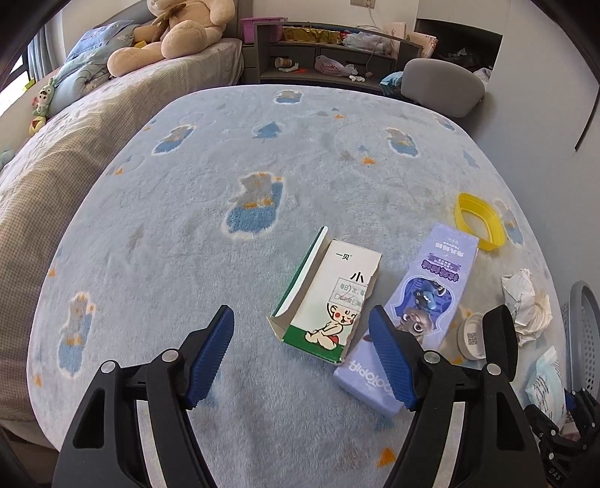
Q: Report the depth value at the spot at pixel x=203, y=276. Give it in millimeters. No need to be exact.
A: 168 mm
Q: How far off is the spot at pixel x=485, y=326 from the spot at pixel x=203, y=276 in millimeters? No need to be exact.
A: 231 mm
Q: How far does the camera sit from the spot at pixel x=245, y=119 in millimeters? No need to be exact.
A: 305 mm
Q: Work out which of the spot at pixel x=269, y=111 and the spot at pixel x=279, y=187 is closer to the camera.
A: the spot at pixel x=279, y=187
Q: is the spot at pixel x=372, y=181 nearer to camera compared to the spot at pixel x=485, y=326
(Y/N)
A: N
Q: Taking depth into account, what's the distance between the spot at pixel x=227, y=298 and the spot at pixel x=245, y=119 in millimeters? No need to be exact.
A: 284 mm
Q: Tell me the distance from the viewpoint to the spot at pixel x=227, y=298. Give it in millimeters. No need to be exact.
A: 160 mm
